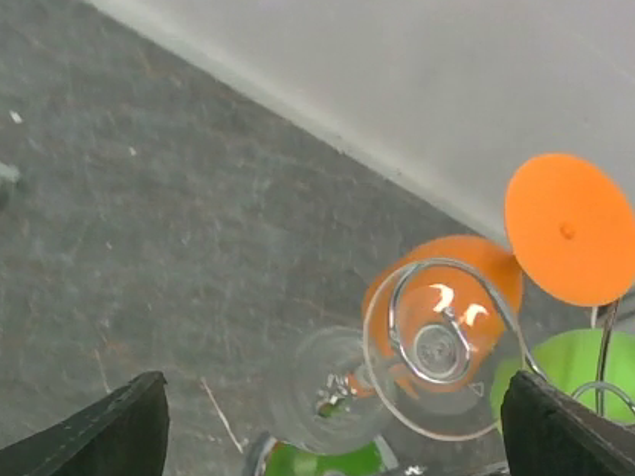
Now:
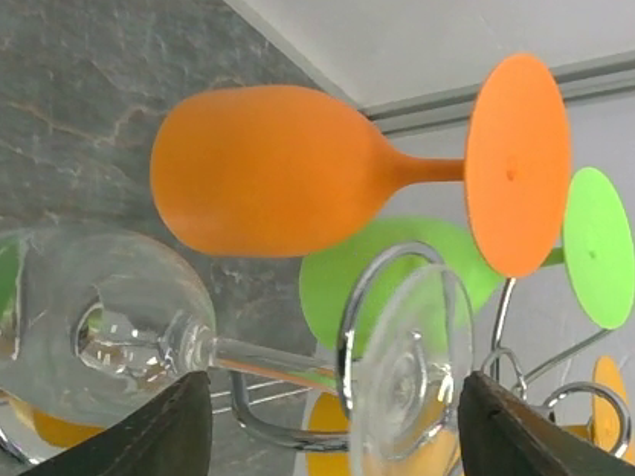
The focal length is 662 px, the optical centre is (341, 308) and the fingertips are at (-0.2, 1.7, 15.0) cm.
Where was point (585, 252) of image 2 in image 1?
out of view
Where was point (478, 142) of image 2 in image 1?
[522, 212]
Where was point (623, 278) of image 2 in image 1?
out of view
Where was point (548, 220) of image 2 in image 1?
[618, 266]
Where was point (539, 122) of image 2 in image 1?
[593, 196]
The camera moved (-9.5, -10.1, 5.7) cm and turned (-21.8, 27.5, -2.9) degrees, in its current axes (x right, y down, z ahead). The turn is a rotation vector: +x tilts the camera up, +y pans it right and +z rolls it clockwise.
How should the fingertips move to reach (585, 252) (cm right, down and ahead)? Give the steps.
Same point in image 1: out of view, so can't triangulate
Depth ≈ 29.3 cm
Right of the camera = (x − centre x) × depth ÷ focal length = (585 − 341) × 29.3 ÷ 662 = 10.8 cm
Down from the camera = (y − centre y) × depth ÷ focal length = (252 − 308) × 29.3 ÷ 662 = -2.5 cm
Offset = (right, down, depth) − fingertips = (10.8, -2.5, 29.3) − (-0.2, 1.7, 15.0) = (11.0, -4.2, 14.3) cm
Between the fingers? no
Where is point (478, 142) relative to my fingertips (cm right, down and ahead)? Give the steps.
Same point in image 1: (522, 212)
Lens distortion: small
With the camera's turn undone = (522, 212) rotated by (21.8, -27.5, 2.9) degrees = (209, -73)
Shift in x = 209 − 478 = -269 px
Pixels from centre = 209 − 341 = -132 px
Depth = (focal length × move right − pixels from centre × move ahead) ÷ shift = (662 × (-9.5) − (-132) × 5.7) ÷ (-269) = (-6289 − (-752.4)) ÷ (-269) = -5536.6 ÷ (-269) = 20.6 cm
Right of the camera = (x − centre x) × depth ÷ focal length = (478 − 341) × 20.6 ÷ 662 = 4.3 cm
Down from the camera = (y − centre y) × depth ÷ focal length = (142 − 308) × 20.6 ÷ 662 = -5.2 cm
Offset = (right, down, depth) − fingertips = (4.3, -5.2, 20.6) − (-0.2, 1.7, 15.0) = (4.5, -6.9, 5.6) cm
Between the fingers? no
